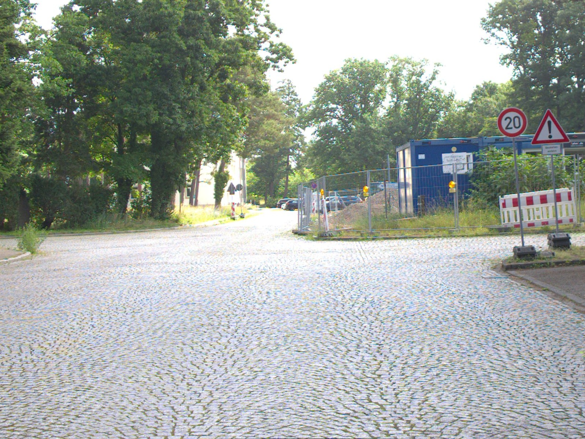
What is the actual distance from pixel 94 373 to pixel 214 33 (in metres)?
61.4

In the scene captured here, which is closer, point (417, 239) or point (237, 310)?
point (237, 310)

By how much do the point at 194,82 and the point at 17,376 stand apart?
62614 mm

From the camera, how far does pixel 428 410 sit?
8.71 metres

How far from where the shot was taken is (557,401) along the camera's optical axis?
906 cm

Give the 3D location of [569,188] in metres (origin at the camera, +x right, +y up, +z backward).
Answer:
(9.12, 1.02, -41.08)

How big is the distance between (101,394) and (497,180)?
3255 centimetres

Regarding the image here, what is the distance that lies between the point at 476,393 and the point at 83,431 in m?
3.13

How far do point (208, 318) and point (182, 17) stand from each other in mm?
54563

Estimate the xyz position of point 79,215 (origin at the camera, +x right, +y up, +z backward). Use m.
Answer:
(-12.18, 0.21, -71.78)

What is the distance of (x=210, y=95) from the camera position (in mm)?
77865

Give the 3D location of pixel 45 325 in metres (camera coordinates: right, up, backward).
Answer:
(-2.93, -1.24, -14.90)

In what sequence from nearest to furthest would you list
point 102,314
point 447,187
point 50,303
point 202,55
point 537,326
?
point 537,326 < point 102,314 < point 50,303 < point 447,187 < point 202,55

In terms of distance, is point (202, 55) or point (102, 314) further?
point (202, 55)

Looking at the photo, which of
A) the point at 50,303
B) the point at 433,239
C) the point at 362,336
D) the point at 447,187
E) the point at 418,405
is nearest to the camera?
the point at 418,405

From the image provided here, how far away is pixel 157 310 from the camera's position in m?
16.5

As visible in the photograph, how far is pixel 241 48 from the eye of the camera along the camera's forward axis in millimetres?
73280

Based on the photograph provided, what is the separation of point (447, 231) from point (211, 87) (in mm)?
42047

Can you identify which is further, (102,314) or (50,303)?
(50,303)

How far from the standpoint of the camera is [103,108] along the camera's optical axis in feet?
240

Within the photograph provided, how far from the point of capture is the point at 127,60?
70027 mm

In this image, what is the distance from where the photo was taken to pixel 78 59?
69.7m

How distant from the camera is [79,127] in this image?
7198 centimetres
